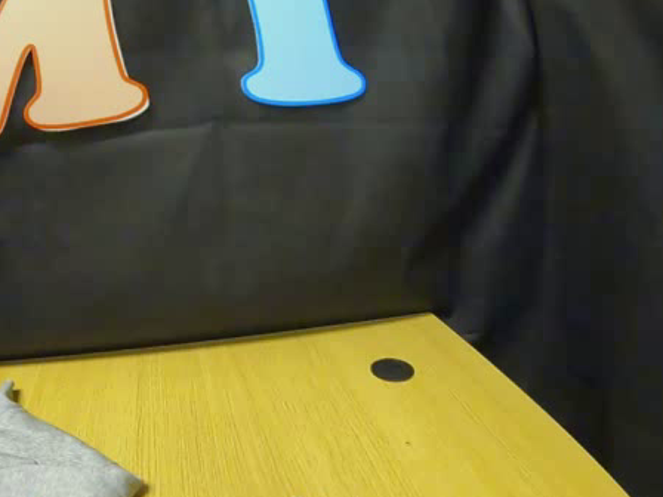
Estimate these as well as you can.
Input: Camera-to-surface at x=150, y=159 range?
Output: 54.2 cm
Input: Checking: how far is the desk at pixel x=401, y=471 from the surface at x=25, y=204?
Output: 54.3 cm
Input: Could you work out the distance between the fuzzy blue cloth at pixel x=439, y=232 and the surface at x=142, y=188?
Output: I don't see a fuzzy blue cloth.
